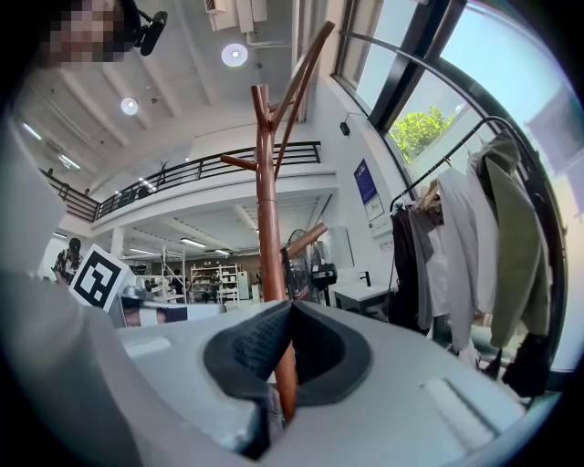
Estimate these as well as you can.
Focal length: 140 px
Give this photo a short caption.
Gripper at a wooden coat stand indoors
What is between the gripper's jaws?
A brown wooden pole
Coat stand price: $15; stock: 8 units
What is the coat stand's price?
The coat stand's price is $15.
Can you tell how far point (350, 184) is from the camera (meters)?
1.73 meters
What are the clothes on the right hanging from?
A dark metal clothes rail
